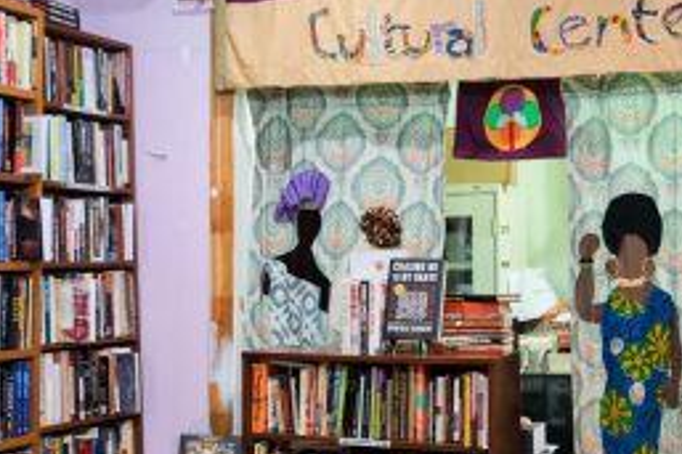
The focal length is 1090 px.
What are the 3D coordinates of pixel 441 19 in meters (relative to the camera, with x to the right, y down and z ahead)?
(0.34, -0.70, 3.67)

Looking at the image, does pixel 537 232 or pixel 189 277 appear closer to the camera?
pixel 189 277

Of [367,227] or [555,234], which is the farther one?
[555,234]

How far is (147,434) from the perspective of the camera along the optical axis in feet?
13.7

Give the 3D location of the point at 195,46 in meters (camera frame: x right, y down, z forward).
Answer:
(-0.53, -0.67, 4.15)

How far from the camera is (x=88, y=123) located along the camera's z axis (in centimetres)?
401

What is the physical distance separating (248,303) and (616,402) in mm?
1401

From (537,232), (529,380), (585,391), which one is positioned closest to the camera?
(585,391)

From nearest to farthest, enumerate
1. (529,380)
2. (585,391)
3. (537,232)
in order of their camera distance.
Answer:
1. (585,391)
2. (529,380)
3. (537,232)

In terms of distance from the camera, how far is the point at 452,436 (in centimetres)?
337

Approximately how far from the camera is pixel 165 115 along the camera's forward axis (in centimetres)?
418

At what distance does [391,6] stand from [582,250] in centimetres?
107

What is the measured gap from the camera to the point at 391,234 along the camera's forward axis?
150 inches

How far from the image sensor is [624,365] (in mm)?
3474

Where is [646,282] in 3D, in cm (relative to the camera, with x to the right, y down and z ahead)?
(100, 18, 346)

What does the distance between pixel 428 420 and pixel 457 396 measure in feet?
0.42

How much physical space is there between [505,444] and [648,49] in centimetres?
134

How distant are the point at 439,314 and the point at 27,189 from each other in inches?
53.8

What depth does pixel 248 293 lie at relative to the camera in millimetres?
4081

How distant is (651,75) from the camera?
11.4 feet

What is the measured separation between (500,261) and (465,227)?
260mm

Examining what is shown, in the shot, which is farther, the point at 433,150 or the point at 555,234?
the point at 555,234

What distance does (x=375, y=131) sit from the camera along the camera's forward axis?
3877 millimetres
